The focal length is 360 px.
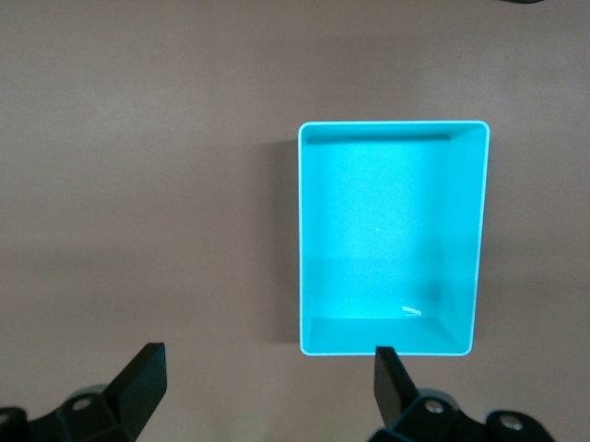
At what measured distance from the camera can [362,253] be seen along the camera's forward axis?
0.568 metres

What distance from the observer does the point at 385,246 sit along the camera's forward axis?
1.852ft

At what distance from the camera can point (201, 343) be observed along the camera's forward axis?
60.5cm

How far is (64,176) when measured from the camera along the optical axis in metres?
0.566

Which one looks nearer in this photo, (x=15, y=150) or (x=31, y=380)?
(x=15, y=150)

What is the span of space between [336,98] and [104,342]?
0.560m

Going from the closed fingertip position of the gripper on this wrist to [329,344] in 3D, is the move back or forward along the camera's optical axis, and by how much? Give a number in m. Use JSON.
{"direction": "forward", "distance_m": 0.345}

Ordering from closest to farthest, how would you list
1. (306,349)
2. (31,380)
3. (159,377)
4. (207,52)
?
(159,377), (306,349), (207,52), (31,380)

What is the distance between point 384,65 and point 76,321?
0.652 metres

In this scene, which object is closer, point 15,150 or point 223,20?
point 223,20

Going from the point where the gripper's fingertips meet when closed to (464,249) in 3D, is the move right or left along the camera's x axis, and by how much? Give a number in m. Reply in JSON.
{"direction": "right", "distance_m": 0.244}

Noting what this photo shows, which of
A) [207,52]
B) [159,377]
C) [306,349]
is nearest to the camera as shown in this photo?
[159,377]

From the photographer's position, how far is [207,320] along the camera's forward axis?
1.960ft

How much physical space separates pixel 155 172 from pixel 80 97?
6.31 inches

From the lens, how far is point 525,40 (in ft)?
1.682

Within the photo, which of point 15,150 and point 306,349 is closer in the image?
point 306,349

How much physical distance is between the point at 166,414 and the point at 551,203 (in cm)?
73.3

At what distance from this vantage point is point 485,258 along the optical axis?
564 millimetres

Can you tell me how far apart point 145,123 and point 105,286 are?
27.8 cm

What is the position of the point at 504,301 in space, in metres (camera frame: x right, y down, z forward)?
(0.336, 0.129, 0.574)

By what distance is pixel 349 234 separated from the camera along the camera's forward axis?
0.563 meters

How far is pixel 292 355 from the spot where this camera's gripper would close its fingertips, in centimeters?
46.9

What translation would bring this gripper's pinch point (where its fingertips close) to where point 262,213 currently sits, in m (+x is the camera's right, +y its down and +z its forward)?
(-0.045, -0.074, 0.402)

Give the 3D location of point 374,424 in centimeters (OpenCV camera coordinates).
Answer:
(13.5, 35.3, 61.9)

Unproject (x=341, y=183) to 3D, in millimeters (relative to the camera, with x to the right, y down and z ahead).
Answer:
(68, -60, 551)

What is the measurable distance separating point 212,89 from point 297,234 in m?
0.256

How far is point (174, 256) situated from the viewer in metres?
0.581
